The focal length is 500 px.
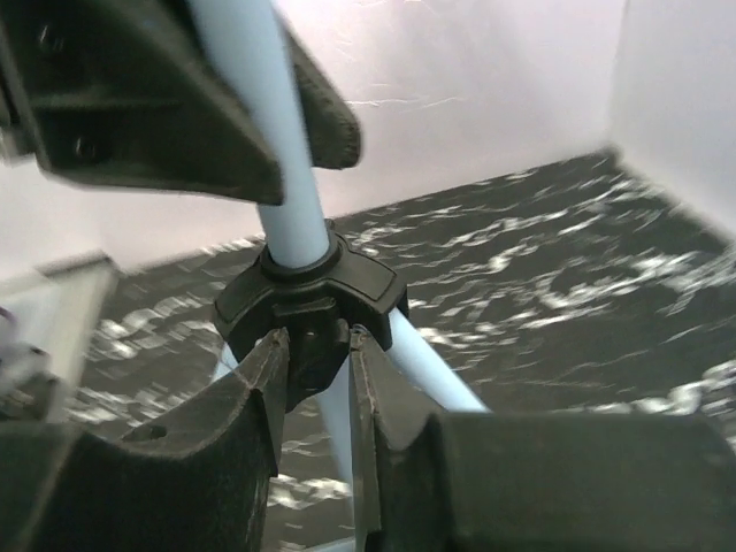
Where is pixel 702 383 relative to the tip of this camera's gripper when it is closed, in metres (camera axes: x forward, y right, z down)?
(0.261, 0.283, 0.067)

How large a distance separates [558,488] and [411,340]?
12.3 centimetres

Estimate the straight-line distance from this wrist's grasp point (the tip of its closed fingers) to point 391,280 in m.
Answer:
0.028

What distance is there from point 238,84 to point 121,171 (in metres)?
0.050

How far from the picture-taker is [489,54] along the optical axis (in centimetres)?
63.6

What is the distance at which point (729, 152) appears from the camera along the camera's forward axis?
552mm

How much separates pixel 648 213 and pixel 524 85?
22.8 centimetres

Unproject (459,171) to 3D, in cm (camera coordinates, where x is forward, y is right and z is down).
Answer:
(71.2, 12.8, -14.7)

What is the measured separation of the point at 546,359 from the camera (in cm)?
45.0

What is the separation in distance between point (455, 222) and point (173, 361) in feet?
1.227

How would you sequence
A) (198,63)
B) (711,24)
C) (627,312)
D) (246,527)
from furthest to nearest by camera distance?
(711,24)
(627,312)
(198,63)
(246,527)

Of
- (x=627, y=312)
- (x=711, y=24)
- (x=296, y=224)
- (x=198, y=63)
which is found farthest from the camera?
(x=711, y=24)

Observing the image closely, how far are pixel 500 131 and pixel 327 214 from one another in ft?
0.874

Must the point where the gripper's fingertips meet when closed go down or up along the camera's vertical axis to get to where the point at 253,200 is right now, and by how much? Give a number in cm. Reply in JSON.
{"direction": "up", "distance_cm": 3.8}

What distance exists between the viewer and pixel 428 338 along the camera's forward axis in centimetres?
48.9

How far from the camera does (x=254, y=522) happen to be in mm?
97

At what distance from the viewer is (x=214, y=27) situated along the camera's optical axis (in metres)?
0.111

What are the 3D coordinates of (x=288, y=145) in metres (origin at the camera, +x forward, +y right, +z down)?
(0.126, -0.020, -0.033)

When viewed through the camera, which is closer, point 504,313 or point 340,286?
point 340,286

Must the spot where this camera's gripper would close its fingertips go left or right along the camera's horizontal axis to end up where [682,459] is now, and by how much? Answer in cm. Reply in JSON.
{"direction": "right", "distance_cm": 3.6}

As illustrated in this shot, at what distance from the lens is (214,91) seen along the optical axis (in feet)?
0.382

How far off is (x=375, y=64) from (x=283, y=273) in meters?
0.530

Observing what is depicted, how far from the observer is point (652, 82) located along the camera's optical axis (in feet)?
2.070

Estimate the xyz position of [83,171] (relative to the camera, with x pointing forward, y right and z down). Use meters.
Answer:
(0.144, -0.085, -0.031)

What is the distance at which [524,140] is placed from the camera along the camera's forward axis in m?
0.718

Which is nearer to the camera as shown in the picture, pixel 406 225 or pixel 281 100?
pixel 281 100

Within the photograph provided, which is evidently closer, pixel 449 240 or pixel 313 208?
pixel 313 208
